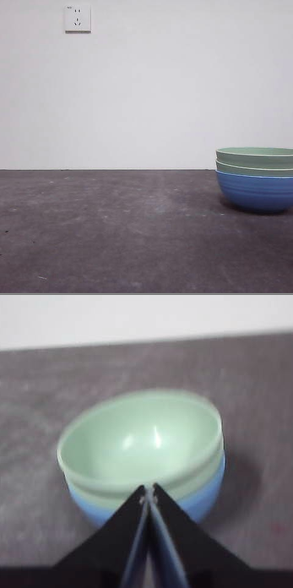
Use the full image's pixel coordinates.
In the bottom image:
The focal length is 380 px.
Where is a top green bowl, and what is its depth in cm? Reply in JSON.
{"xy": [138, 441], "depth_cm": 40.0}
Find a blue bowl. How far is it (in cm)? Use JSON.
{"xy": [206, 493], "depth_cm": 29.0}
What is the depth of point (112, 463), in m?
0.392
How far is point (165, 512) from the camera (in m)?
0.107
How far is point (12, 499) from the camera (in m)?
0.405
